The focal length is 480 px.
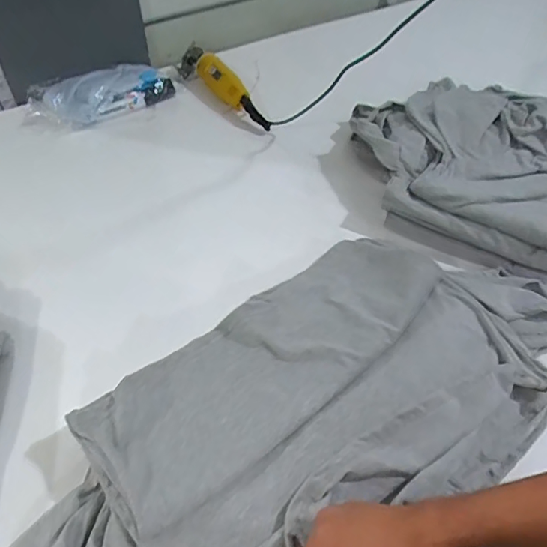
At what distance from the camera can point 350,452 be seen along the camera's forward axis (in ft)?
1.755

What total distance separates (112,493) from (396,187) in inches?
23.46

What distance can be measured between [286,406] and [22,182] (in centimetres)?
67.6

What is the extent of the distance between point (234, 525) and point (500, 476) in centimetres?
30.8

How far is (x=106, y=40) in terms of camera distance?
1074mm

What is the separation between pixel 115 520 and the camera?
481 mm

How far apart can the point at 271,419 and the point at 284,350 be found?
9.2 cm

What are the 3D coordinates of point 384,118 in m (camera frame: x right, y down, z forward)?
(0.219, -0.307, 0.949)

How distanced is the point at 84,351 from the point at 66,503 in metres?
0.219

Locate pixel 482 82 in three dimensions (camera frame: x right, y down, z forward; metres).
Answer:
(0.994, -0.905, 2.268)

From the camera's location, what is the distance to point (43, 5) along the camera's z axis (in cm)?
100.7

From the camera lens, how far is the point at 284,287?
69.8 centimetres

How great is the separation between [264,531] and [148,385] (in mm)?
210

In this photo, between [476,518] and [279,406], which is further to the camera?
[279,406]

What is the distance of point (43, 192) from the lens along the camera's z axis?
89.8 cm

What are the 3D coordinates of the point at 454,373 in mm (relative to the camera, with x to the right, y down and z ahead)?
(229, 126, 604)

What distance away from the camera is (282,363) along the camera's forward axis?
60.4 cm

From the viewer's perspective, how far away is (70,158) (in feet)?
3.141

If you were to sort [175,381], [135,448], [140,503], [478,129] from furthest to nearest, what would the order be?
[478,129], [175,381], [135,448], [140,503]

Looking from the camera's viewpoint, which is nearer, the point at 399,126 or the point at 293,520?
the point at 293,520

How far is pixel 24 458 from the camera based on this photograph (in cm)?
56.6

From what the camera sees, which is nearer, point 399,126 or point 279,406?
point 279,406

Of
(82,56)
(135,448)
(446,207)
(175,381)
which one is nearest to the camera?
(135,448)
